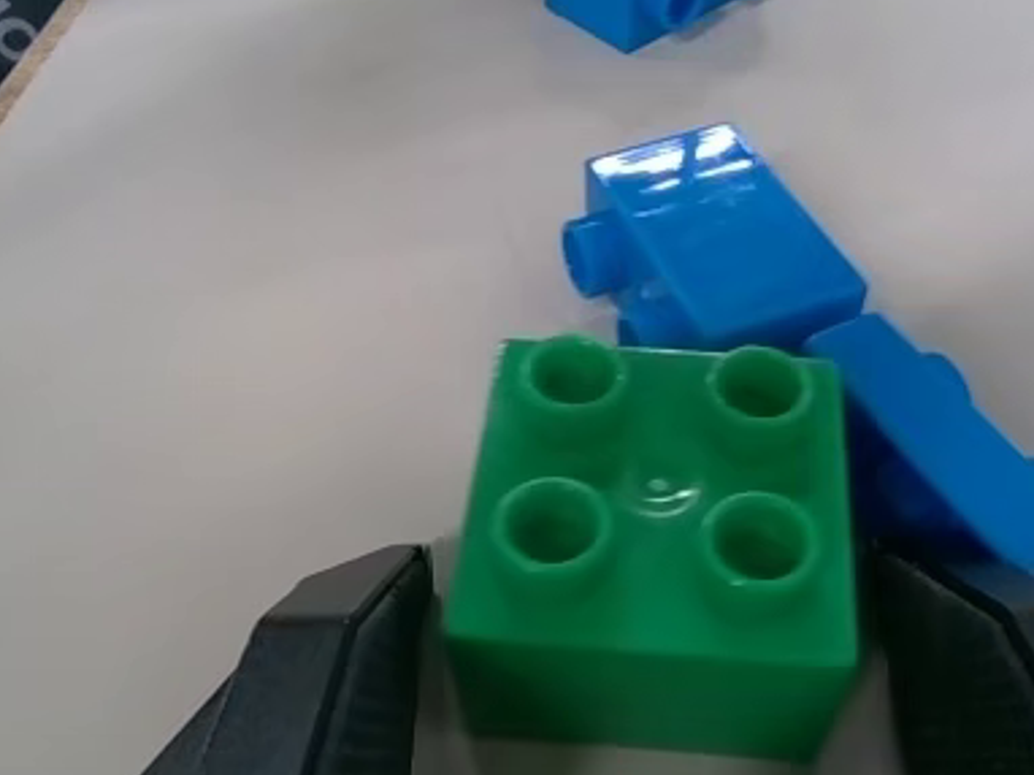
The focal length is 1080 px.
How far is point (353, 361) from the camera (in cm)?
12.4
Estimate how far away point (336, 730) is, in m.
0.071
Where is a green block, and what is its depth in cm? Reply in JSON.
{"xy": [656, 594], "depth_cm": 8.3}
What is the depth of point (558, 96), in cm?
15.7
